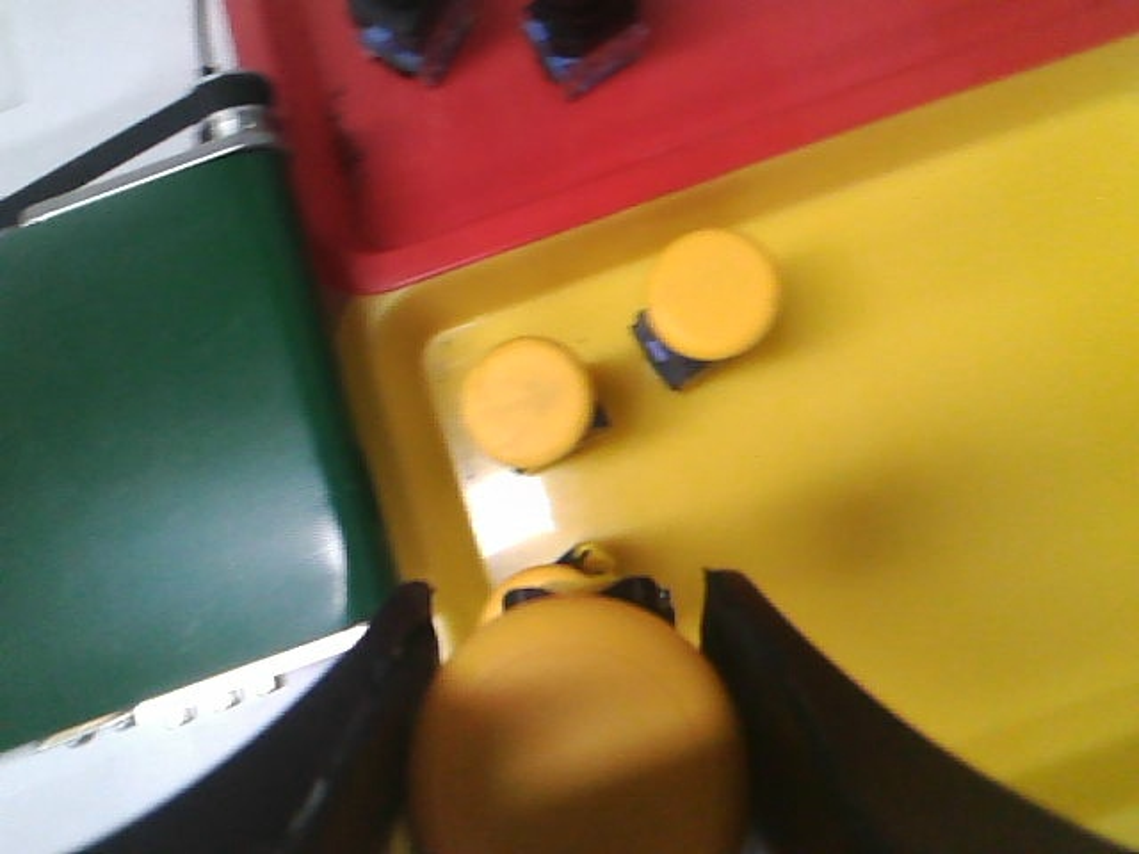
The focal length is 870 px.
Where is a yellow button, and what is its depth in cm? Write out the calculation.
Location: (714, 285)
Edge pixels: (648, 295), (778, 295)
Size in pixels = 778 - 648 = 130 px
Actual size ≈ 3.7 cm
Depth = focal length · actual size / size in pixels = 870 · 3.7 / 130 = 24.8 cm
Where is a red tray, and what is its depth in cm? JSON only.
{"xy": [420, 182], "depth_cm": 33.7}
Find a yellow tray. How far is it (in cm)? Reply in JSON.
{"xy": [915, 463], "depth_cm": 31.5}
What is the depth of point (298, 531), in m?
0.258
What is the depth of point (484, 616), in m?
0.277
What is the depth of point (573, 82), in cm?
32.5
